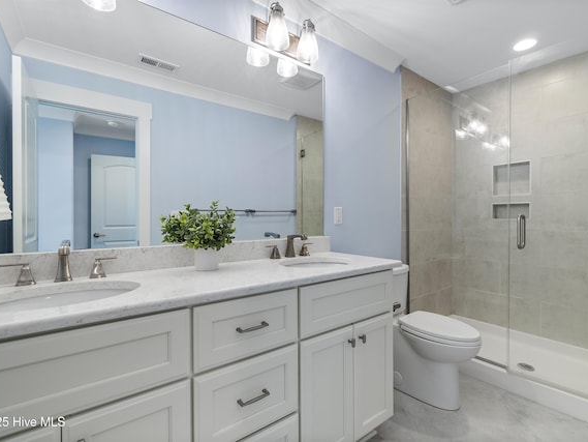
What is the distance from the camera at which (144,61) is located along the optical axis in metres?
1.32

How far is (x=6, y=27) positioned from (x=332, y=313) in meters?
1.57

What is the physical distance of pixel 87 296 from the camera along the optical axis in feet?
3.41

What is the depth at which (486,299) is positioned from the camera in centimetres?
263

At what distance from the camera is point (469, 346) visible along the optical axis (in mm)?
1608

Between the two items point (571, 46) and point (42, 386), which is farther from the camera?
point (571, 46)

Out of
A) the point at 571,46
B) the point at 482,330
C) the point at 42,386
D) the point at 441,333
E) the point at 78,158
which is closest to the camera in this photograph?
the point at 42,386

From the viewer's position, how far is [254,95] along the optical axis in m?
1.65

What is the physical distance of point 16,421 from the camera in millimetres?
643

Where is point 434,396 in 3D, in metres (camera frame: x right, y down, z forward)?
(0.84, 1.05, 1.76)

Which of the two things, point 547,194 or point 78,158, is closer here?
point 78,158

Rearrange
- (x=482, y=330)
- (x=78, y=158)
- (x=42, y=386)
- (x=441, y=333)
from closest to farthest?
(x=42, y=386) → (x=78, y=158) → (x=441, y=333) → (x=482, y=330)

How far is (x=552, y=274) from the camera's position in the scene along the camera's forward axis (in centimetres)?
227

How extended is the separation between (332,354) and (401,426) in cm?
81

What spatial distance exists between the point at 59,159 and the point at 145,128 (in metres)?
0.34

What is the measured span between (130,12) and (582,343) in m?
3.39

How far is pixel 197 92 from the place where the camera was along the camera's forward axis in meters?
1.46

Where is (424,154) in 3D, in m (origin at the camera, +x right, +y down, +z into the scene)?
(1.14, -0.58, 2.55)

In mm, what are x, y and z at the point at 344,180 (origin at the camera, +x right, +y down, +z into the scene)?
(348, -276, 2016)

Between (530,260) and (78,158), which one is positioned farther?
(530,260)

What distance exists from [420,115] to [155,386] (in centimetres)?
261

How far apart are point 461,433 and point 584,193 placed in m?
1.88

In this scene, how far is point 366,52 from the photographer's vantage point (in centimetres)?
206
